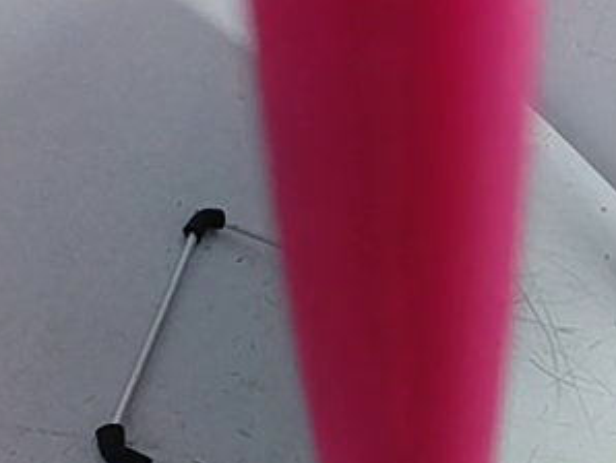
Which has the lower depth value, the spot at (x=13, y=11) or the spot at (x=125, y=356)?
A) the spot at (x=13, y=11)
B) the spot at (x=125, y=356)
B
Could you estimate how far the spot at (x=147, y=306) is from the camera?
A) 57.6 centimetres
B) 31.8 centimetres
B
depth from camera for the spot at (x=63, y=404)
A) 13.7 centimetres
B) 26.5 centimetres
B
Who's farther from the camera here, the spot at (x=513, y=455) or the spot at (x=269, y=410)?
A) the spot at (x=269, y=410)
B) the spot at (x=513, y=455)
B
Can you measure the spot at (x=125, y=356) to the spot at (x=63, y=404)?
A) 8.6 centimetres
B) 3.8 centimetres
C) 5.7 centimetres
B
How far away from the viewer does the spot at (x=48, y=116) sit?
A) 16.8 centimetres
B) 80.8 centimetres
C) 36.9 centimetres
D) 7.7 centimetres
C
